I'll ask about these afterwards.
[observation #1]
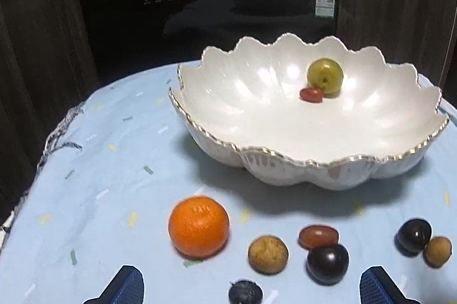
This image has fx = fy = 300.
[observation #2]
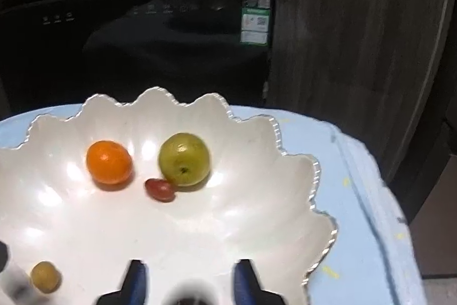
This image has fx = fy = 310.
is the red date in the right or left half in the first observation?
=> right
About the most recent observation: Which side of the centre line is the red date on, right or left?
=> left
